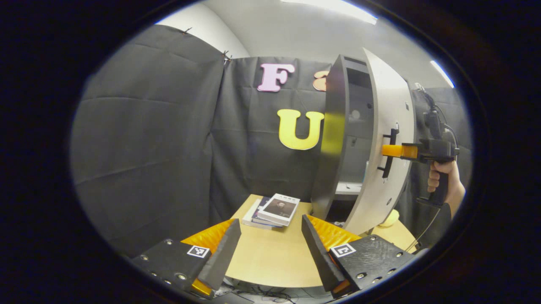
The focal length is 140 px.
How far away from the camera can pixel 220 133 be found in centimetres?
102.1

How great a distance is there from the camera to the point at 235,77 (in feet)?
3.287

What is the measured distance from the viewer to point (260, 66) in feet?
3.193

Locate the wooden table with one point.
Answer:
[270, 261]

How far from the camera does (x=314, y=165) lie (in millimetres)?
939

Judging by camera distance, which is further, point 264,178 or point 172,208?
point 264,178

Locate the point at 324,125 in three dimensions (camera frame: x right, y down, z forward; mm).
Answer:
(317, -189, 707)

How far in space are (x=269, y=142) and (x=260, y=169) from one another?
0.818ft

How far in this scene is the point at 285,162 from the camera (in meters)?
0.978

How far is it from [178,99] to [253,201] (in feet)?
3.167

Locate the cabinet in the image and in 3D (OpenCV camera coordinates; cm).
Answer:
[338,126], at (26.8, -12.1, 46.5)

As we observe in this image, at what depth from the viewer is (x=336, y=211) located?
61.1cm

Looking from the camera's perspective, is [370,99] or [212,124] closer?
[370,99]

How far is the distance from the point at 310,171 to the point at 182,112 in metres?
1.018

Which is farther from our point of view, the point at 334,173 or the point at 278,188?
the point at 278,188

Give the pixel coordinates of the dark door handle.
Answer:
(388, 167)

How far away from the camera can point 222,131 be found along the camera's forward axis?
101.7 cm

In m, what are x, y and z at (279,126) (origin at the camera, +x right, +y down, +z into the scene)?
(0.074, -0.232, 0.976)

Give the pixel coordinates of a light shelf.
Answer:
(348, 186)

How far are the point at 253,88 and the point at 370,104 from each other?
89.6 centimetres

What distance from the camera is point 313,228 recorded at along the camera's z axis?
4.37 inches
